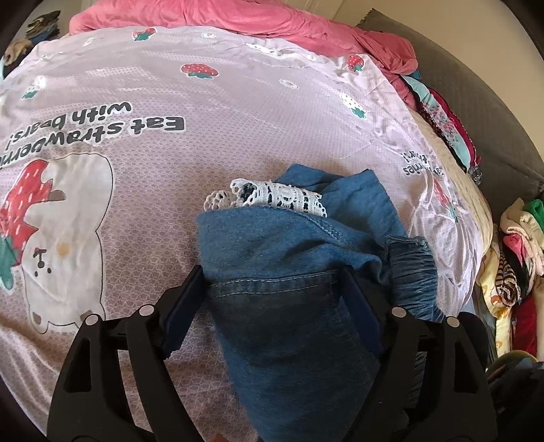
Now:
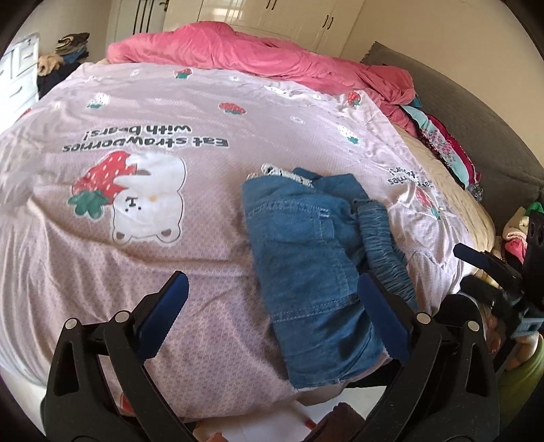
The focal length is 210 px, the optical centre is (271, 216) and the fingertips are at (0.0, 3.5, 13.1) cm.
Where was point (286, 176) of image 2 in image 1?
[279, 200]
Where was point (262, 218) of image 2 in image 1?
[237, 312]
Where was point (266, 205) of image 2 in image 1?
[243, 284]
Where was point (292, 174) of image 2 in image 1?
[290, 190]
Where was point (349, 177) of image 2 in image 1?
[369, 178]
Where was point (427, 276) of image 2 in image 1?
[448, 306]
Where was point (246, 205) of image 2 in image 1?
[207, 268]
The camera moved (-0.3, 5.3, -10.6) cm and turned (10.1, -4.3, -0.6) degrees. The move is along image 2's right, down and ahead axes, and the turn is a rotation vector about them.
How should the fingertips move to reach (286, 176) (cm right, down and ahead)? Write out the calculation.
Match in image 1: (279, 200)
Lens distortion: small
Without the rotation = (279, 200) rotated by (-10.1, 4.3, 0.6) degrees = (295, 237)
Disparity in y = 237 − 176 = 61 px
Pixels from centre = 237 − 216 = 21 px
Depth = (focal length × move down − pixels from centre × move ahead) / disparity = (210 × 5.3 − 21 × (-10.6)) / 61 = (1113 − (-222.6)) / 61 = 1335.6 / 61 = 21.9 cm
Right of the camera ≈ 1.6 cm
Down from the camera ≈ -4.3 cm
From the fingertips = (right, down, depth) − fingertips = (1.6, -4.3, 21.9) − (0.0, 3.5, 13.1) = (1.6, -7.8, 8.8) cm
Is that point where the fingertips would close? no
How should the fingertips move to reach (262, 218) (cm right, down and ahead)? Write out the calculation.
Match in image 1: (237, 312)
Lens distortion: small
Without the rotation = (237, 312) rotated by (-10.1, 4.3, 0.6) degrees = (249, 360)
Disparity in y = 360 − 218 = 142 px
Pixels from centre = 360 − 216 = 144 px
Depth = (focal length × move down − pixels from centre × move ahead) / disparity = (210 × 5.3 − 144 × (-10.6)) / 142 = (1113 − (-1526.4)) / 142 = 2639.4 / 142 = 18.6 cm
Right of the camera = (x − centre x) × depth / focal length = (262 − 271) × 18.6 / 210 = -0.8 cm
Down from the camera = (y − centre y) × depth / focal length = (218 − 216) × 18.6 / 210 = 0.2 cm
From the fingertips = (right, down, depth) − fingertips = (-0.8, 0.2, 18.6) − (0.0, 3.5, 13.1) = (-0.8, -3.3, 5.5) cm
Is that point where the fingertips would close? no
